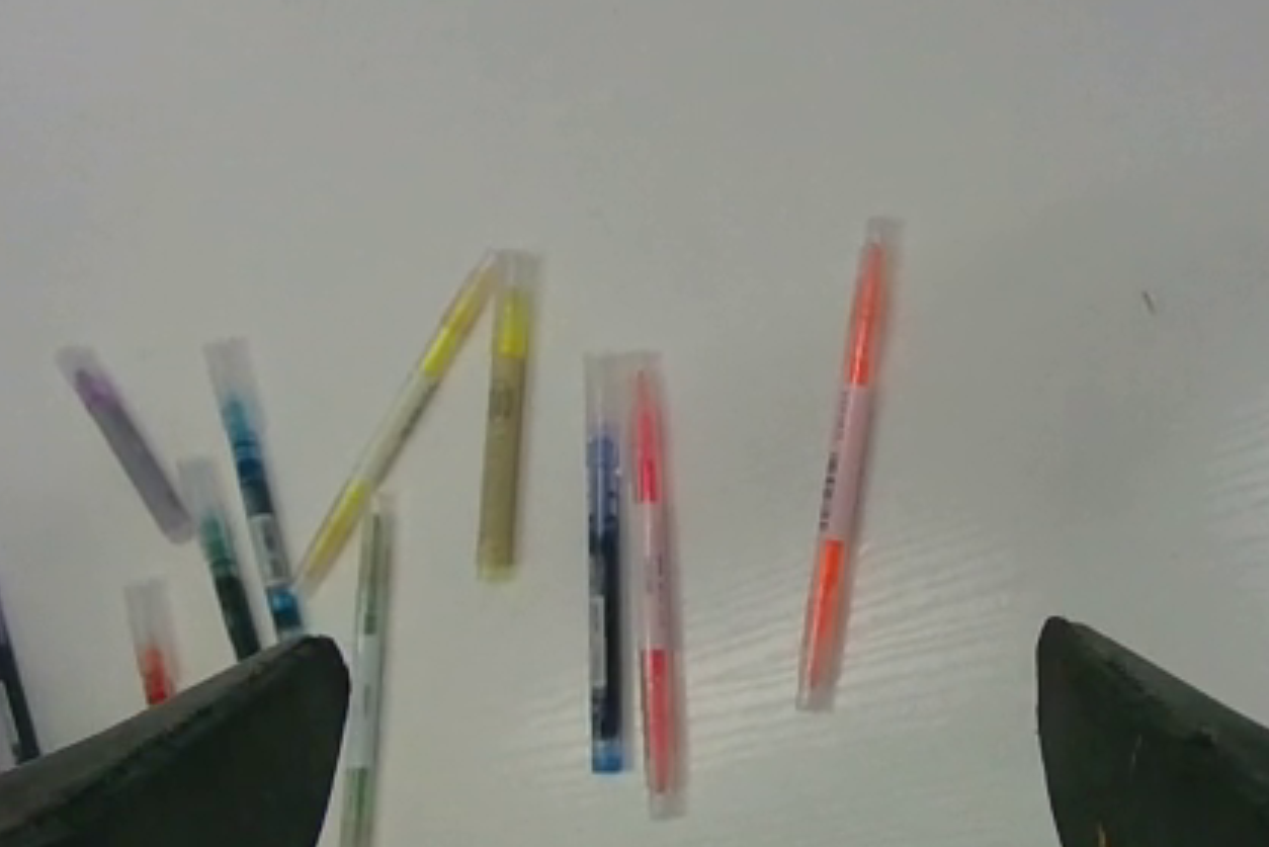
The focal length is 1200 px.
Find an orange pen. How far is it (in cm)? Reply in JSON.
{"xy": [881, 235], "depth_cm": 37.7}
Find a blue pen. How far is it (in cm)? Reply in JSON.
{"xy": [605, 368], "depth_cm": 41.4}
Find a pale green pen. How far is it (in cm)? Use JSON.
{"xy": [374, 551], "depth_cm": 44.5}
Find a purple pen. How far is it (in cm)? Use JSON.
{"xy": [147, 469], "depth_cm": 50.8}
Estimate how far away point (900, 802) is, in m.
0.352
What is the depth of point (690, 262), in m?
0.406
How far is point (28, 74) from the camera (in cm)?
58.8
